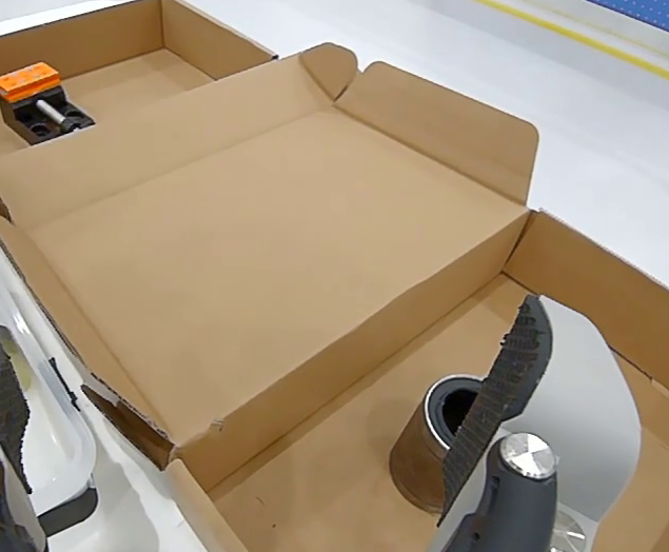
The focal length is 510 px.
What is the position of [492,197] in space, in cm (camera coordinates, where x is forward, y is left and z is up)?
(40.4, -11.4, 5.8)

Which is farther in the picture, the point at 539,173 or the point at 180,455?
the point at 539,173

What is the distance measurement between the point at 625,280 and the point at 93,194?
1.271ft

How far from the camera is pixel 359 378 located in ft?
1.135

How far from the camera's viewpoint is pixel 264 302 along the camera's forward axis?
30.7 cm

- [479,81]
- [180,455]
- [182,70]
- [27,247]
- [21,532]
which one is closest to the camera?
[21,532]

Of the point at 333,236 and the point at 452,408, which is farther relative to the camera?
the point at 333,236

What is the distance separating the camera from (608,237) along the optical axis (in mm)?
1607

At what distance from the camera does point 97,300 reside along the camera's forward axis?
29.5 cm

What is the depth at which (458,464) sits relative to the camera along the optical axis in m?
0.101

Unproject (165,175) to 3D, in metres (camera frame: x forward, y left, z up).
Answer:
(0.392, 0.139, 0.079)

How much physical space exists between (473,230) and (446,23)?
8.214 feet

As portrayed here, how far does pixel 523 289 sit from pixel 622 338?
0.077 m

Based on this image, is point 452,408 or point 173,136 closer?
point 452,408

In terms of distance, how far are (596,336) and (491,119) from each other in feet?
1.116

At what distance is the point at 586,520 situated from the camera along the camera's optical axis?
87 mm

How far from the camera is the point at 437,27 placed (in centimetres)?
250.4

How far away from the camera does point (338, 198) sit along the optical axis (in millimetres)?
388

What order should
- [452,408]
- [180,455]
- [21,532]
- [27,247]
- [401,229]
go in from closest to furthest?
[21,532], [180,455], [452,408], [27,247], [401,229]

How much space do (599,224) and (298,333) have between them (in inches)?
62.38

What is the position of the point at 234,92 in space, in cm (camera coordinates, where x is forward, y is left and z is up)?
(45.7, 9.7, 16.6)

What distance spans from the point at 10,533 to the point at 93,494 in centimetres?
17.9

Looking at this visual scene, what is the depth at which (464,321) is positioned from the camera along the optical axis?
1.300 feet
